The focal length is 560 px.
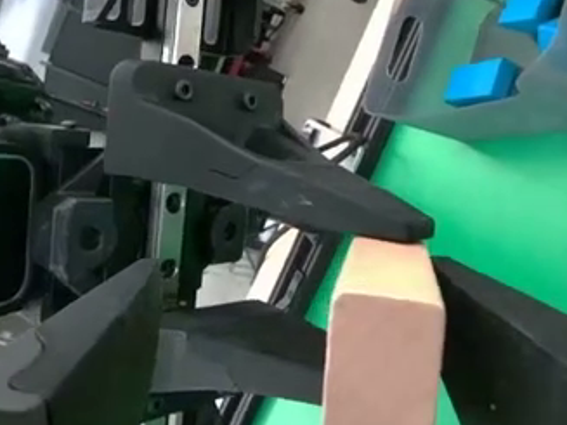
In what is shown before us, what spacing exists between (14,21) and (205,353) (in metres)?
4.196

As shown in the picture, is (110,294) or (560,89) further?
(560,89)

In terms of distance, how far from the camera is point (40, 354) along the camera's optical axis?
2.57 inches

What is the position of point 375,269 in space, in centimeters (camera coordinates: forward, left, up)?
(10.4, -1.6, -1.0)

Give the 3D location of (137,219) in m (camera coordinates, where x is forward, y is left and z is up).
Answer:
(0.176, 0.047, -0.002)

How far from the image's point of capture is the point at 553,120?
1.196ft

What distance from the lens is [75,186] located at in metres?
0.174

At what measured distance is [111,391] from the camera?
0.076 metres

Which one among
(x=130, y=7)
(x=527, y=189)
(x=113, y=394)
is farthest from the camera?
(x=527, y=189)

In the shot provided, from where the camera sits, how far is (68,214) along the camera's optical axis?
0.163 metres

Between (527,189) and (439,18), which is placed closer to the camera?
(527,189)

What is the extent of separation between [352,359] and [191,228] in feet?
0.327

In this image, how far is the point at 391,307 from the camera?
8.9 centimetres

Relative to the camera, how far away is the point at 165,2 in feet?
0.563

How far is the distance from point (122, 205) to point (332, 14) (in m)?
3.494

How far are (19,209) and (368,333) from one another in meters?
0.120

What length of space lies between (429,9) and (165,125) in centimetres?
40.1

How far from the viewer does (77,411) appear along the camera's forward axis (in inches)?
2.54

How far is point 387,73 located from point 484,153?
0.101m

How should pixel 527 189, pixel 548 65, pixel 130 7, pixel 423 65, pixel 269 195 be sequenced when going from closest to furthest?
pixel 269 195 → pixel 130 7 → pixel 548 65 → pixel 527 189 → pixel 423 65

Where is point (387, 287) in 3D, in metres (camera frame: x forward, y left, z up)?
(0.093, -0.016, -0.012)

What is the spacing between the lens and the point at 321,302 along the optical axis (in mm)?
590
